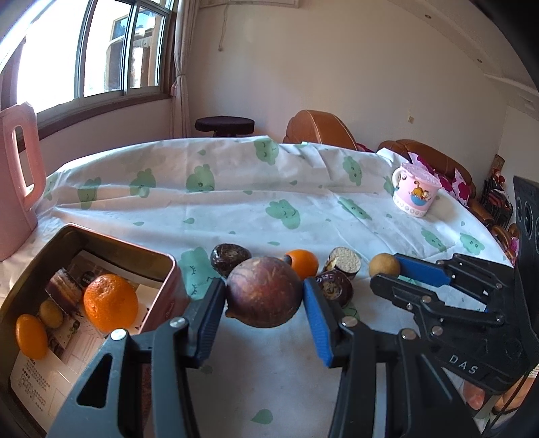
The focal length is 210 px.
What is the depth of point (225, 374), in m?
0.112
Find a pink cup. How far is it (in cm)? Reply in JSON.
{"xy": [416, 187], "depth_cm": 30.6}
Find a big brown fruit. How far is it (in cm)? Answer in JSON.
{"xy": [264, 294], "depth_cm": 10.3}
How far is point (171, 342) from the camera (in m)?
0.062
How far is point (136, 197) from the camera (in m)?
0.242
